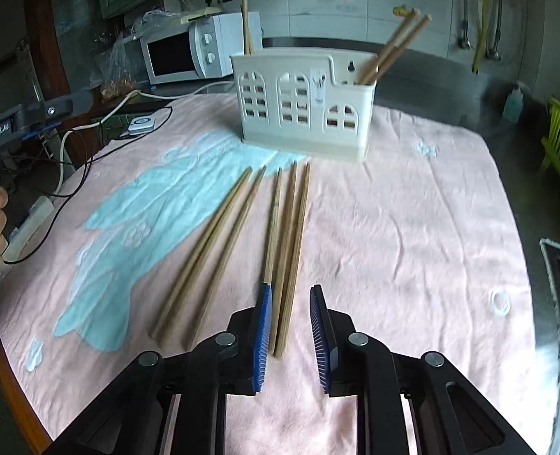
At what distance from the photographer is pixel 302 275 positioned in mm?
216

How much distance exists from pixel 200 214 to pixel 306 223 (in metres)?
0.122

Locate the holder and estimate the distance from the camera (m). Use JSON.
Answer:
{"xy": [305, 109], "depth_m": 0.300}

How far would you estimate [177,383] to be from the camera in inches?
2.51

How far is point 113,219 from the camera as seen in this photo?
29.1 cm

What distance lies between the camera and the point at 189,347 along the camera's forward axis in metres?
0.177

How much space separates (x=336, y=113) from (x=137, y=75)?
3.963 ft

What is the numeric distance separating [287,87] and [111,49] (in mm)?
1291

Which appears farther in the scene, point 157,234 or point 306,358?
point 157,234

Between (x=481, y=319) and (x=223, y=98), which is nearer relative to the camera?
(x=481, y=319)

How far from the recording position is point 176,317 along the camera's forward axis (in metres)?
0.196

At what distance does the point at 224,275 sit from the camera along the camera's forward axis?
223 mm

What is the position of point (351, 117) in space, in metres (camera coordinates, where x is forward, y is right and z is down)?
(0.286, 0.088, -0.138)

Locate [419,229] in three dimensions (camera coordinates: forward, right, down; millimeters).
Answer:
(237, 146, 2)

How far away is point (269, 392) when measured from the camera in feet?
0.497

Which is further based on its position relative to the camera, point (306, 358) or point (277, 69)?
point (277, 69)

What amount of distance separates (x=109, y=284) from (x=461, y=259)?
1.204 ft

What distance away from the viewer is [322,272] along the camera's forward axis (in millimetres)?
217
